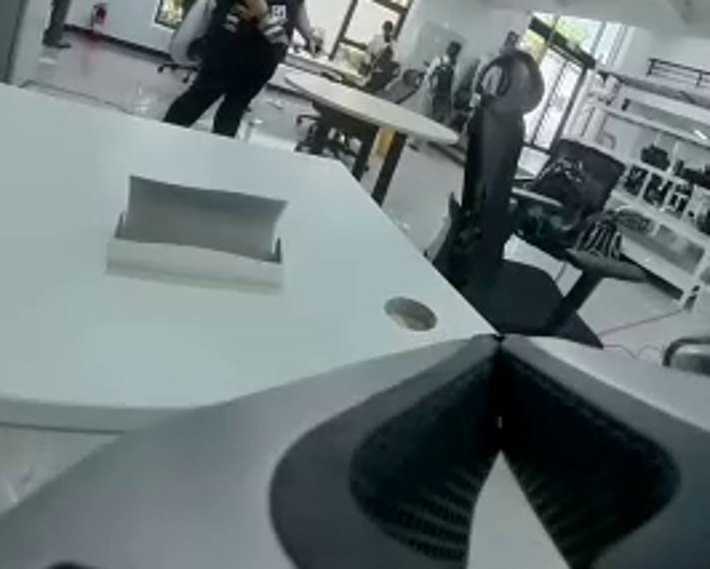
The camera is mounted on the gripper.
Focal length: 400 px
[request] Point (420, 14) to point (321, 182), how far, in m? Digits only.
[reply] 4.978
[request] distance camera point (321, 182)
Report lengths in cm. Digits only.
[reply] 72.8
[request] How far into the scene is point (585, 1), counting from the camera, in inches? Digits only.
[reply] 135.1
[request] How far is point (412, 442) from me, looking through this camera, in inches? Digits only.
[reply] 3.6
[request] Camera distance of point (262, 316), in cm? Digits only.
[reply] 40.1
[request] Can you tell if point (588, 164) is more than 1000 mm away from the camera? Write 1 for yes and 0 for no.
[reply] 1
